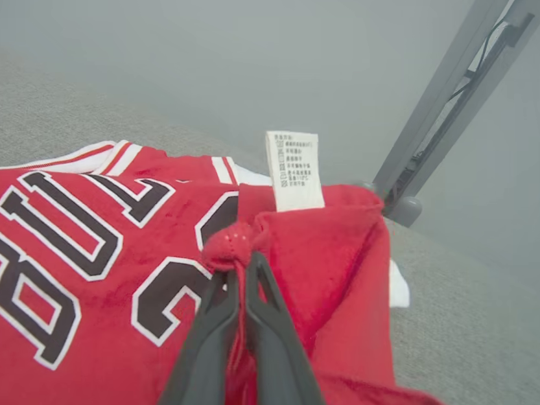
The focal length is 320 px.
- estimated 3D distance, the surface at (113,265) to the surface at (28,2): 76 cm.
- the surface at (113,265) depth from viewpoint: 13 cm.
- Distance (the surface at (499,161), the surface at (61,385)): 54 cm.
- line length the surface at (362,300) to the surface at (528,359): 13 cm.
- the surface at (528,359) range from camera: 19 cm.
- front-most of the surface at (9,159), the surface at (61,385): The surface at (61,385).
